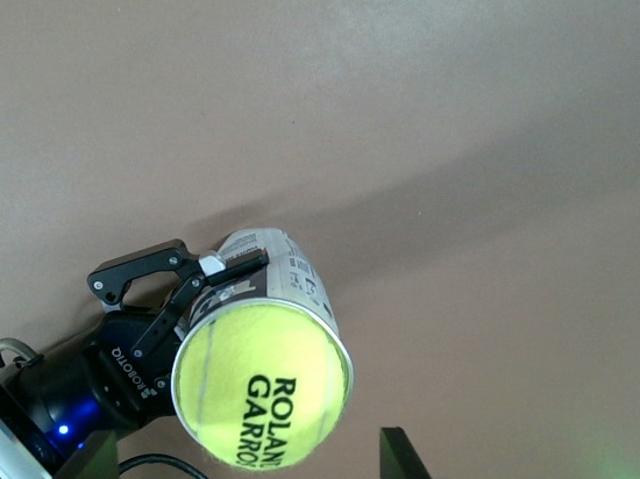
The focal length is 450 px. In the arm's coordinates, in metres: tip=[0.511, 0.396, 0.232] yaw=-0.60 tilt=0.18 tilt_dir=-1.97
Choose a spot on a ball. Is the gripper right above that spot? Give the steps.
Ball: at (261, 387)
Going straight down, the gripper lands at: (250, 411)
Gap right in the picture ≈ 0.004 m
Gap up in the picture ≈ 0.010 m
Picture right, in the arm's axes = (cos(yaw), sin(yaw)) = (cos(-0.60), sin(-0.60)) = (0.825, -0.565)
Picture up, in the arm's axes = (-sin(yaw), cos(yaw)) = (0.565, 0.825)
Move = gap right × picture right + gap up × picture up = 0.004 × (0.825, -0.565) + 0.010 × (0.565, 0.825) = (0.009, 0.006) m
Target = tip + move = (0.511, 0.396) + (0.009, 0.006) = (0.520, 0.402) m
Distance to move = √(0.009² + 0.006²) = 0.011 m
Lined up (within 0.02 m)? 0.011 < 0.02, so yes
